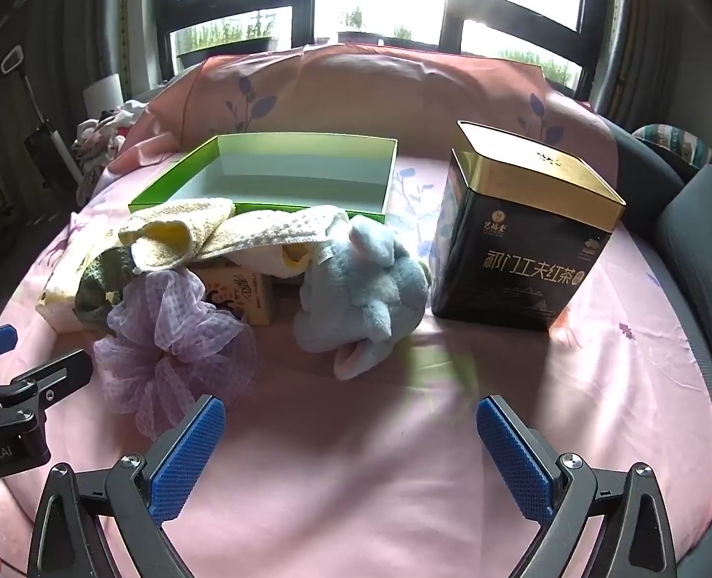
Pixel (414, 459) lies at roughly 16.4 centimeters from the camera.
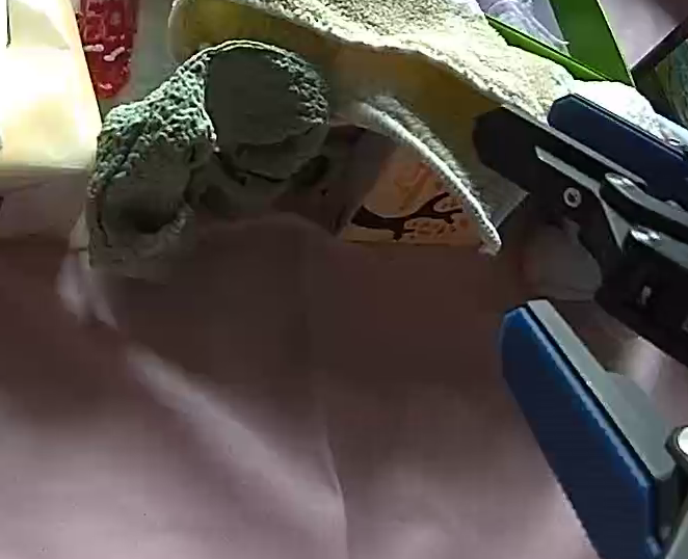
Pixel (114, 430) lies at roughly 17.9 centimeters from the camera.
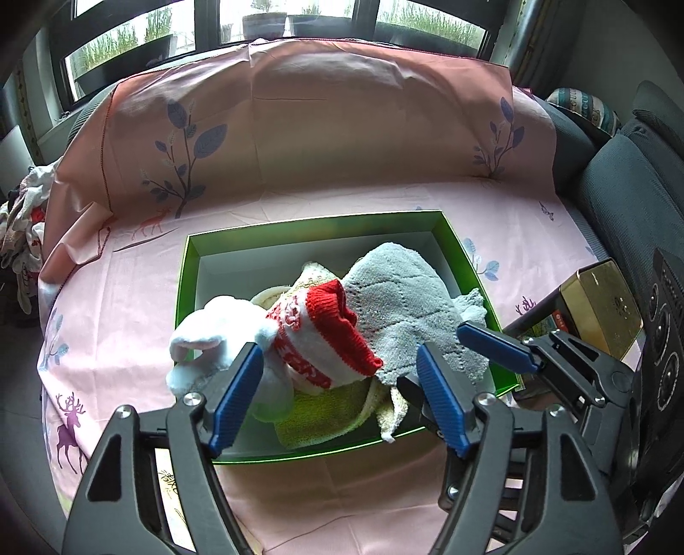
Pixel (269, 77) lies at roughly 28.9 centimeters from the camera.
